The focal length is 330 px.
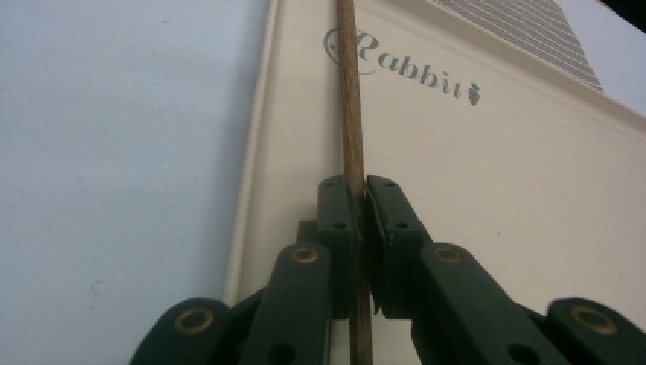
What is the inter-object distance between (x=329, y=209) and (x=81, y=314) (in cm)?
6.5

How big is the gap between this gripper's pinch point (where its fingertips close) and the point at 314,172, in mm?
18

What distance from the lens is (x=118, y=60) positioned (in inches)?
4.26

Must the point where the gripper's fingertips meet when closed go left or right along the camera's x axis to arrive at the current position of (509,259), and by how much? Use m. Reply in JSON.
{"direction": "right", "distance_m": 0.075}

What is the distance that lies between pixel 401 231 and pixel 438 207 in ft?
0.25

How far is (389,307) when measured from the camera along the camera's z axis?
0.257 feet

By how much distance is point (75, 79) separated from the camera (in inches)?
3.92

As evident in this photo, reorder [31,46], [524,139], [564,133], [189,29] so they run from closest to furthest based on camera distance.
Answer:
[31,46], [189,29], [524,139], [564,133]

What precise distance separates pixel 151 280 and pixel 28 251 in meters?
0.03

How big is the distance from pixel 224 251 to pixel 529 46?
29.5 centimetres

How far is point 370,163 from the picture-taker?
0.13m

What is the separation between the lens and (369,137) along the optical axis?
0.14 m

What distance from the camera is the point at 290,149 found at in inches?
4.69

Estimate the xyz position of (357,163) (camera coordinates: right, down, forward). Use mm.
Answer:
(11, -7, 113)

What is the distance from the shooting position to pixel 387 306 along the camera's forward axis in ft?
0.26

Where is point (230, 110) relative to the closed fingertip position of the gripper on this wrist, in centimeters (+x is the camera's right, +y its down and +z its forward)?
(-4.3, -3.3, 0.5)

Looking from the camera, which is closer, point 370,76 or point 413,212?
point 413,212

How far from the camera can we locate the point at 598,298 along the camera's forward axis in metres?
0.17

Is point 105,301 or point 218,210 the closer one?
point 105,301

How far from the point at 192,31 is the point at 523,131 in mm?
191

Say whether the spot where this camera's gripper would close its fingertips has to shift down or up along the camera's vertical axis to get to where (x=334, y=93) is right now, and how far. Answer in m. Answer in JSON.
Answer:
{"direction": "up", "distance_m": 0.045}

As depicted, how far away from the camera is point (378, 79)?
0.524 ft

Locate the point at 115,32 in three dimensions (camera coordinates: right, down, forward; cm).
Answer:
(-7.1, -5.1, 11.2)

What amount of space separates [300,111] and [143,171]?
0.196 feet

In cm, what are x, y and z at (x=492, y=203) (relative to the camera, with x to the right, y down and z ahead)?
(8.3, 1.0, 16.1)

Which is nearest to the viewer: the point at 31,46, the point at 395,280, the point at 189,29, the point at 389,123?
the point at 395,280
